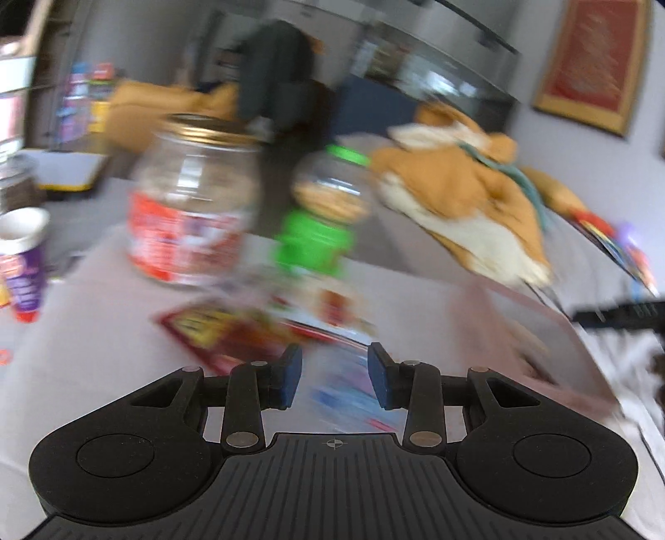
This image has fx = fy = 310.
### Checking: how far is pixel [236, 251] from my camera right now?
277 mm

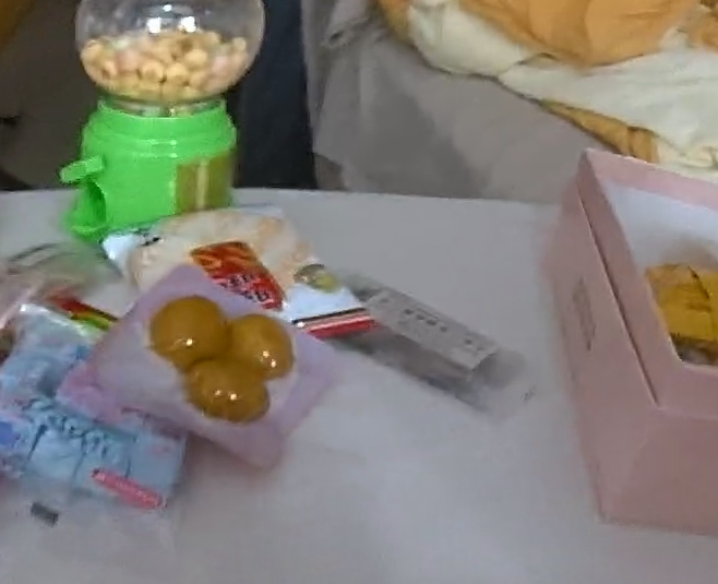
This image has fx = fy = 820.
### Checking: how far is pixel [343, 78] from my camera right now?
1319 mm

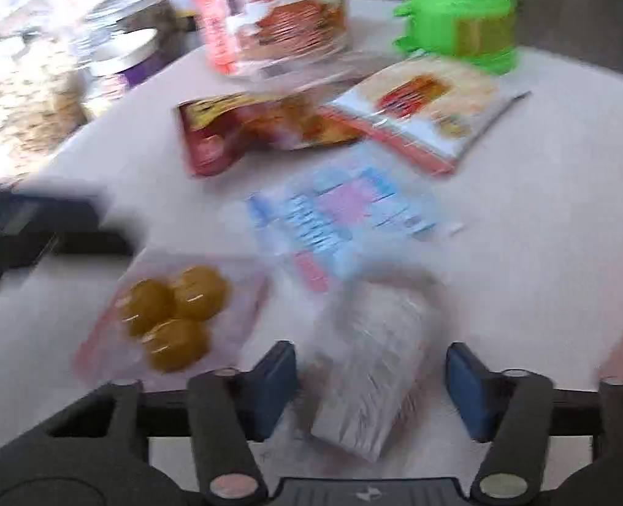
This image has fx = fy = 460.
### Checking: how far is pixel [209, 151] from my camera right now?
248 mm

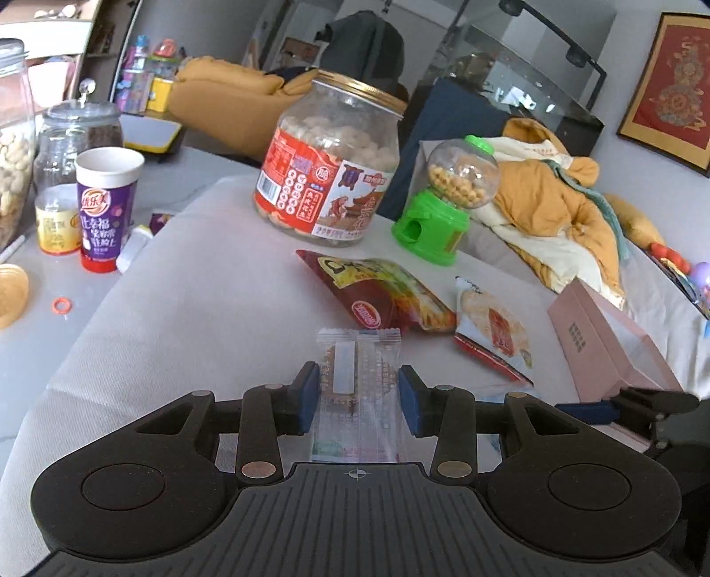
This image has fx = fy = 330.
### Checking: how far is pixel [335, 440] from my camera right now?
123 mm

